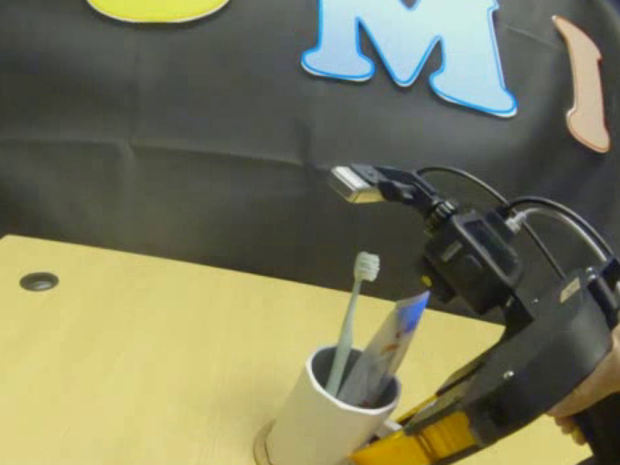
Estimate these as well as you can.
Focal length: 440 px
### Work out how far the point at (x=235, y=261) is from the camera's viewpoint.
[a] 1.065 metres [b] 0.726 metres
b

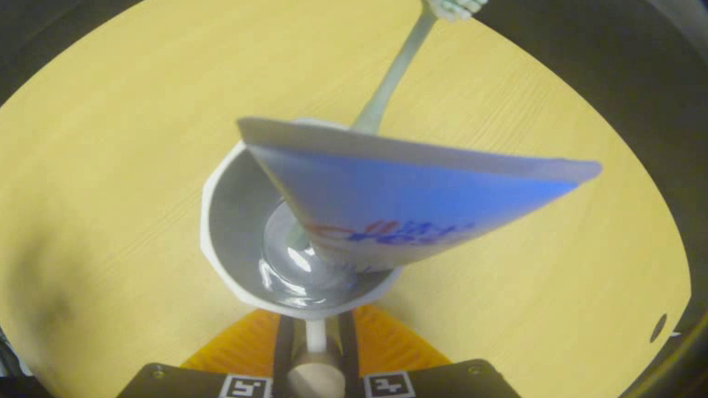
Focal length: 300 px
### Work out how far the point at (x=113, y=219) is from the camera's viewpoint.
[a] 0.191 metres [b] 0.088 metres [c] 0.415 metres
a

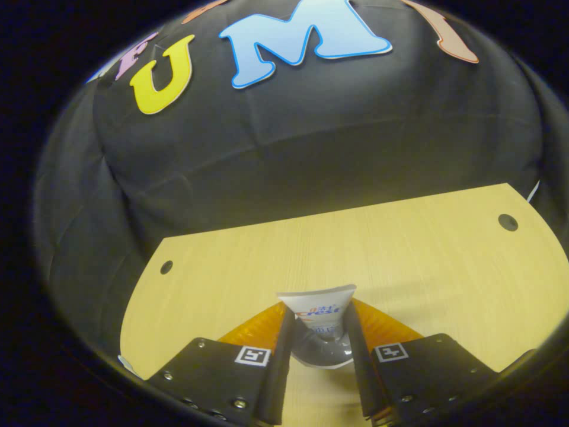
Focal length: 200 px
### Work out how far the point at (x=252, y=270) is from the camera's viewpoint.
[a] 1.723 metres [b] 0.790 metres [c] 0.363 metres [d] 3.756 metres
c

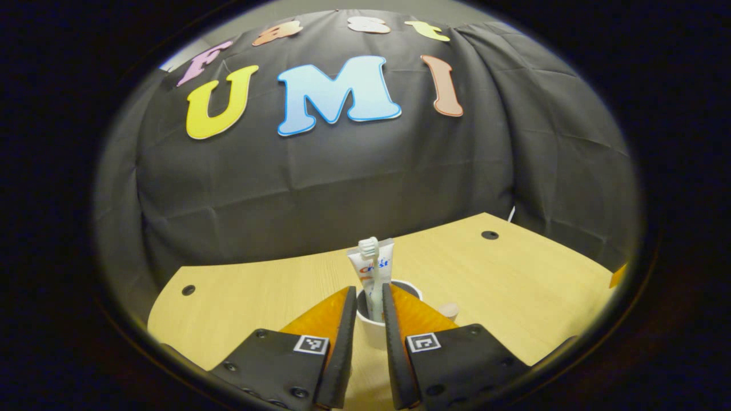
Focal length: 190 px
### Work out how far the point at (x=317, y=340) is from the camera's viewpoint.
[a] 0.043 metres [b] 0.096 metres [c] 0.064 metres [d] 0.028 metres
c

